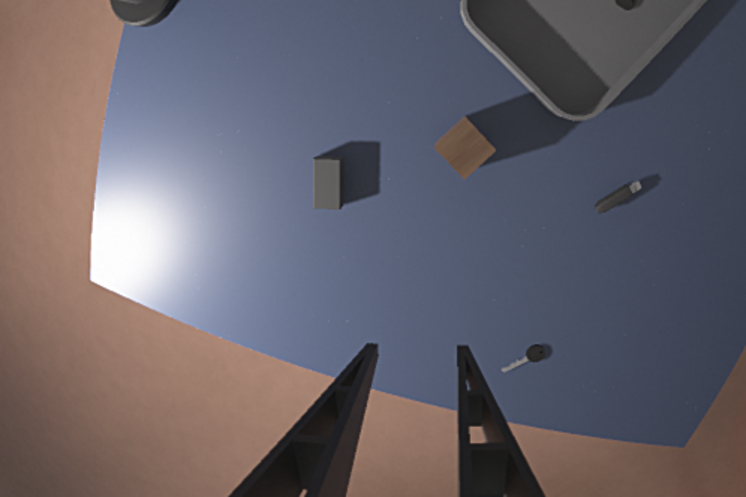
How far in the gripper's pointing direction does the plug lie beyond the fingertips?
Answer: 318 mm
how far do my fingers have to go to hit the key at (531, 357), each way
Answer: right by 98 mm, down by 194 mm and forward by 333 mm
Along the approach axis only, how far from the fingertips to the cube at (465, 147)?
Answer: 287 mm
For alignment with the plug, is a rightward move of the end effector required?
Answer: yes
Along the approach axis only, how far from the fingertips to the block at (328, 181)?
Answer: 304 mm
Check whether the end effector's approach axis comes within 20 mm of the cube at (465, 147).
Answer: no
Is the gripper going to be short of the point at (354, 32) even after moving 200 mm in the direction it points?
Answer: yes
